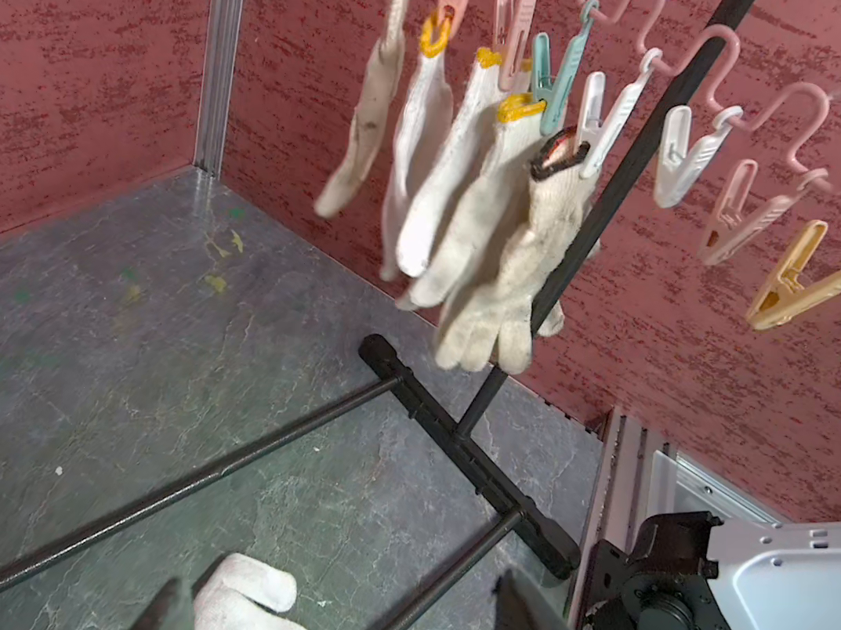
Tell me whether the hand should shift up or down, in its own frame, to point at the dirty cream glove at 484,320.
For pointing at the dirty cream glove at 484,320, the required vertical shift in the gripper's own frame is down.
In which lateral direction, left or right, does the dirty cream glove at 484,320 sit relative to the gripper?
To center on the dirty cream glove at 484,320, the arm must translate right.
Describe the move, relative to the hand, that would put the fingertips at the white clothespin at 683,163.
The fingertips will meet the white clothespin at 683,163 after a gripper-frame move of 19.9 cm right, 1.4 cm up and 24.8 cm forward.
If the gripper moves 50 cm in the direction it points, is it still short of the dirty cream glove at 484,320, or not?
nope
